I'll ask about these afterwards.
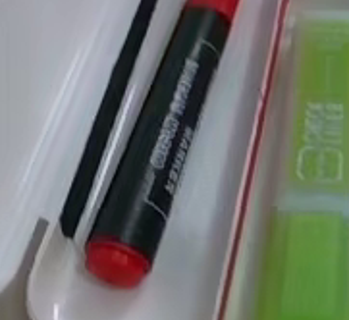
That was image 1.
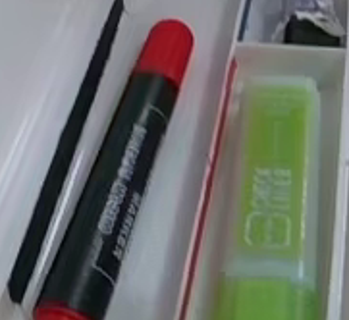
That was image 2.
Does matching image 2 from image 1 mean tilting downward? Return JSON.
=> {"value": "no"}
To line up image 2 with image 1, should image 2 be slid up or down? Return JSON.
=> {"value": "up"}
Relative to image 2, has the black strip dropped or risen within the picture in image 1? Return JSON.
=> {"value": "risen"}
